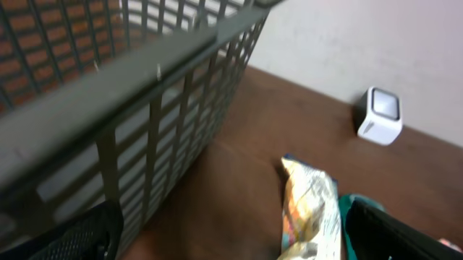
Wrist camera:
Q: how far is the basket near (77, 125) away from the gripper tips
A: Approx. 63 mm.
